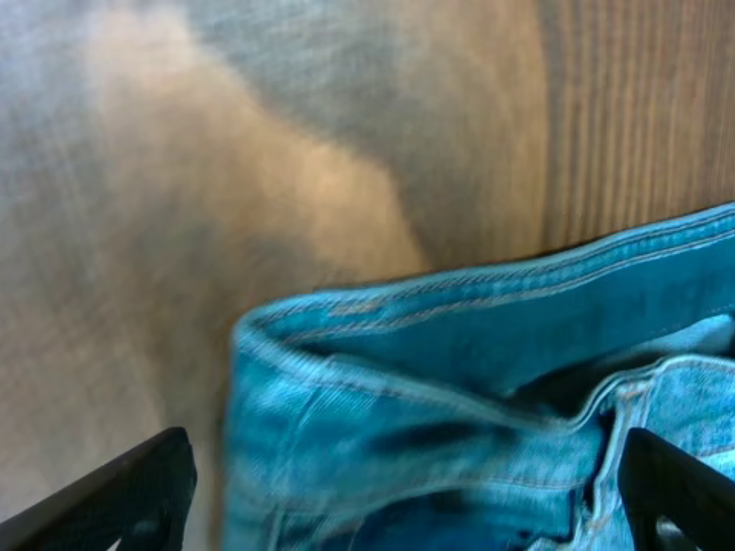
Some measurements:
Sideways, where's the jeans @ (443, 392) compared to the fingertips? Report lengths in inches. right 0.4 inches
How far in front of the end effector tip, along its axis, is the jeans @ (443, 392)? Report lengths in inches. 1.2 inches
